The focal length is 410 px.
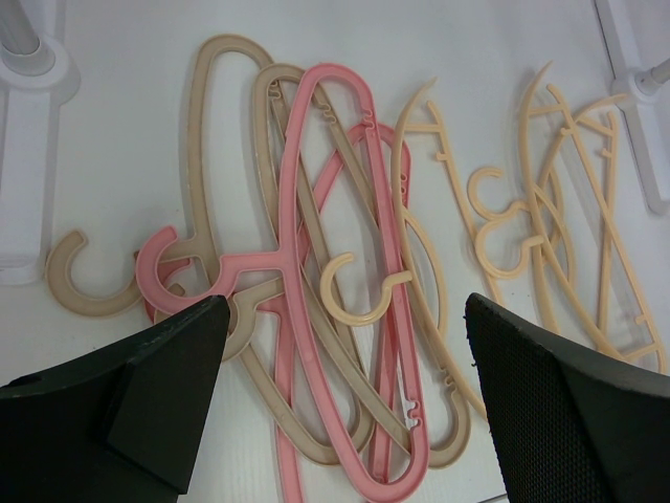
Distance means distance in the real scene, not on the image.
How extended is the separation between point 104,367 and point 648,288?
60.8cm

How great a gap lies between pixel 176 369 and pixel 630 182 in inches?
24.65

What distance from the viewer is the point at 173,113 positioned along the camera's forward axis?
382mm

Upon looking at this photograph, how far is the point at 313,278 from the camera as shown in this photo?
380 mm

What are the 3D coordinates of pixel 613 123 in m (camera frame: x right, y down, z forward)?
(0.375, -0.177, 0.554)

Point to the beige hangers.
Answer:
(73,299)

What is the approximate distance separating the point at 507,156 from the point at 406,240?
200 mm

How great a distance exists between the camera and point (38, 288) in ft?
1.037

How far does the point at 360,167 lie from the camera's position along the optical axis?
410mm

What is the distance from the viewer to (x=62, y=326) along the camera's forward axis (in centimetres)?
31.6

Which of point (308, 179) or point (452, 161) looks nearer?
point (308, 179)

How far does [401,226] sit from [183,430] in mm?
304

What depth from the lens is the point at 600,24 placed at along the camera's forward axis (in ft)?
1.973

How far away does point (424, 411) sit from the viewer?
364 mm

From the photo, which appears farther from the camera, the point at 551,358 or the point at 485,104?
the point at 485,104

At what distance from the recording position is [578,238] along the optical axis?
492mm

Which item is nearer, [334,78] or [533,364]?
[533,364]

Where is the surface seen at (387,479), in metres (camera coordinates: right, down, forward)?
(0.041, 0.198, 0.353)
